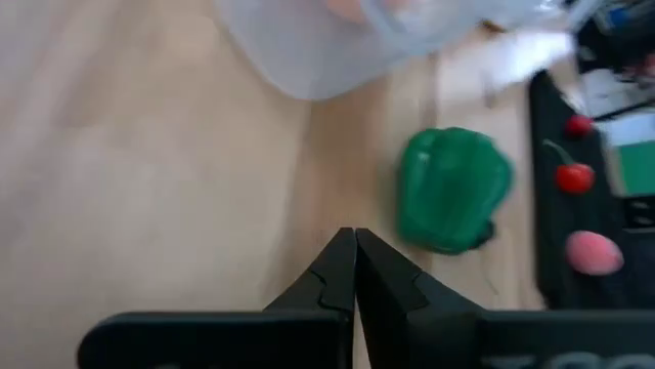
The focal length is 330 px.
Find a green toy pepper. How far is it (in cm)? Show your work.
Pixel: (455, 170)
Opposite edges: (435, 251), (467, 130)
Span in pixels = √((467 - 435)² + (251 - 130)²) = 125 px
Physical span ≈ 5.4 cm
Distance from the camera = focal length · physical span / span in pixels = 330 · 5.4 / 125 = 14.3 cm
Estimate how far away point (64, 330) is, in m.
0.080
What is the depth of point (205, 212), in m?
0.108
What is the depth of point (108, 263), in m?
0.089
